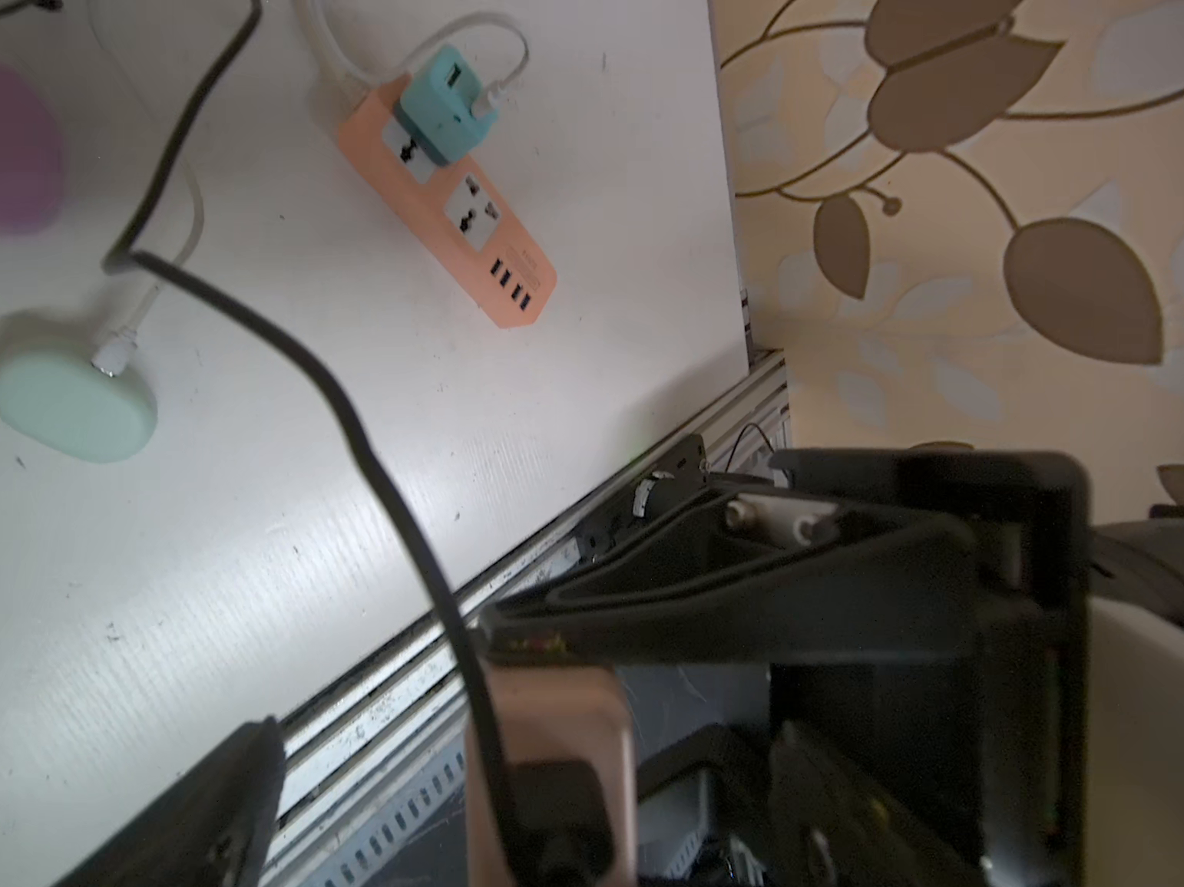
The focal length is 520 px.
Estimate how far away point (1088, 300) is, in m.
0.457
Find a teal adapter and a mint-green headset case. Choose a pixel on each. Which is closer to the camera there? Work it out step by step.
Teal adapter: at (441, 107), depth ~ 26.7 cm
Mint-green headset case: at (71, 407), depth ~ 22.0 cm
Comparison: 22.0 < 26.7
Closer: mint-green headset case
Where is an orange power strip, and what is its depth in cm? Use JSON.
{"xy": [469, 239], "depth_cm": 33.0}
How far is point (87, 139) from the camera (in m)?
0.234
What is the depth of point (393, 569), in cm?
35.2
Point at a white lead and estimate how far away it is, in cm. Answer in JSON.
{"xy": [143, 302], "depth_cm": 25.2}
